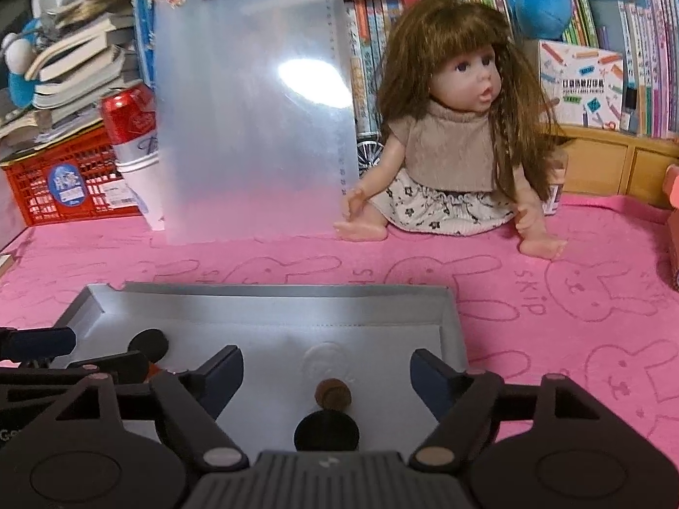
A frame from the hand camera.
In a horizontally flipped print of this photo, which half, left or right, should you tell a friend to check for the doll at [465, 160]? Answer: left
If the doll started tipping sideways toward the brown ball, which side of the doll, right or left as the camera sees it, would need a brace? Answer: left
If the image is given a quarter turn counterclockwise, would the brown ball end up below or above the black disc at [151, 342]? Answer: above
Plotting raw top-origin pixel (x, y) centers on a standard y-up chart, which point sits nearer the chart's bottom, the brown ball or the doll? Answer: the doll
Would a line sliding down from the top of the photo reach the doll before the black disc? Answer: yes
